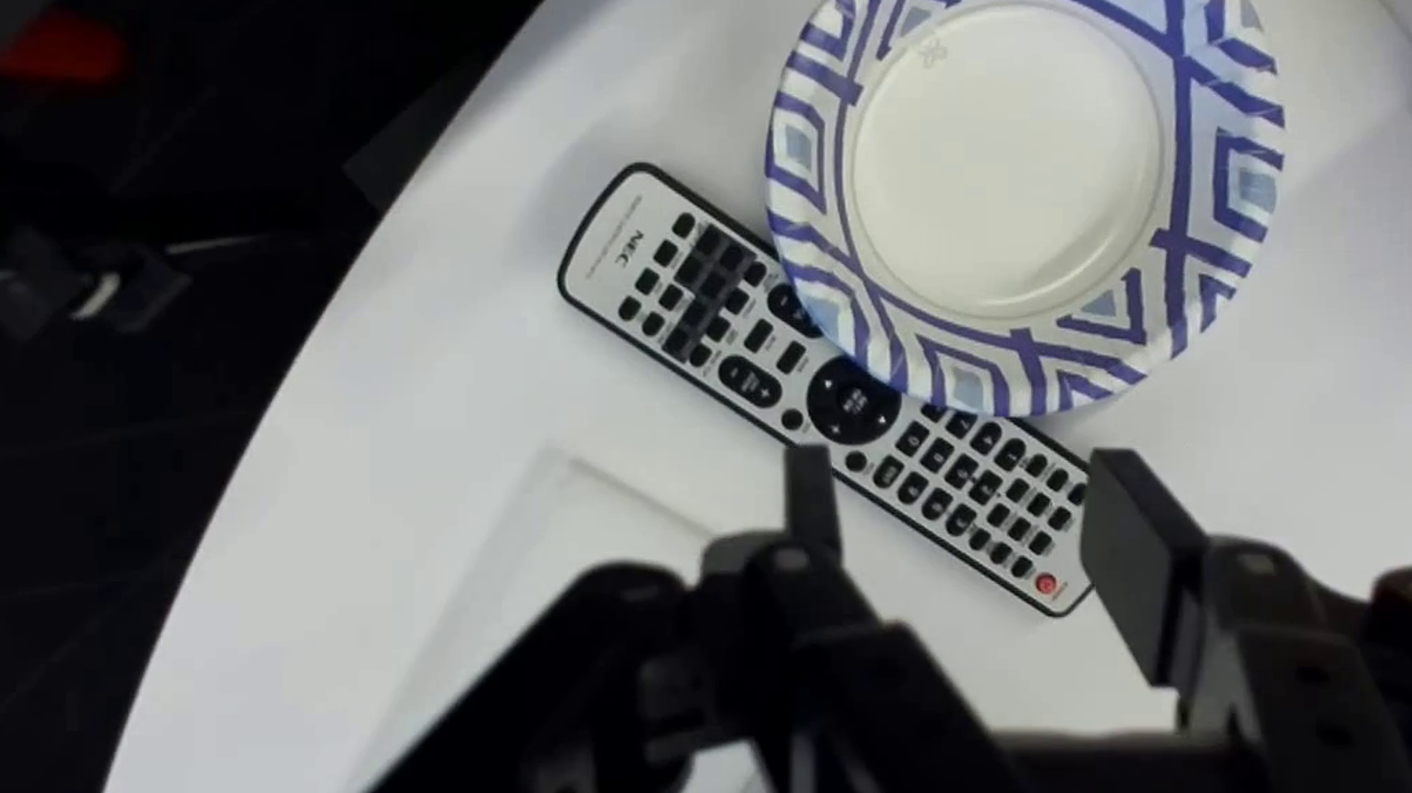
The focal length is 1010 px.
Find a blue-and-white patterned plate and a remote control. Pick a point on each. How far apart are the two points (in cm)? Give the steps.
Blue-and-white patterned plate: at (1005, 160), depth ≈ 32.0 cm
Remote control: at (837, 397), depth ≈ 31.9 cm
Difference across the image ≈ 9.2 cm
Depth difference = 32.0 - 31.9 = 0.1 cm
Straight-line distance = √(difference across the image² + depth difference²) = √(9.2² + 0.1²) = 9.2 cm
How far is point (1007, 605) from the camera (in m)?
0.36
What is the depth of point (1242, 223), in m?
0.29
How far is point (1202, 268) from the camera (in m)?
0.30
